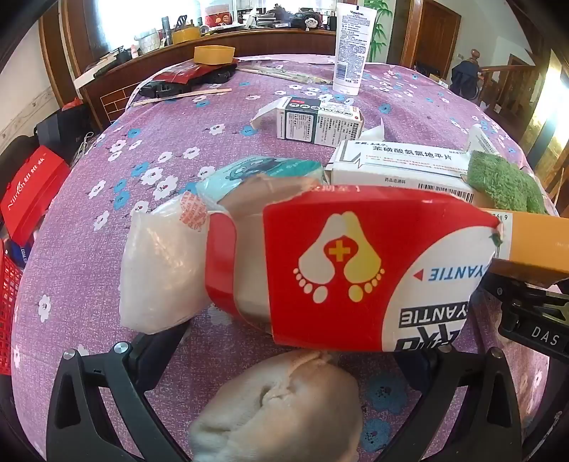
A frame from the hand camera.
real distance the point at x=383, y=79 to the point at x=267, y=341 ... 22 inches
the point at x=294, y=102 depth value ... 7 inches
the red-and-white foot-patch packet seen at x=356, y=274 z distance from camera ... 2 inches
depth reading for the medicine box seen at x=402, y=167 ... 4 inches
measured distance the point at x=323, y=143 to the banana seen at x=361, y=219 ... not in view
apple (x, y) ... not visible
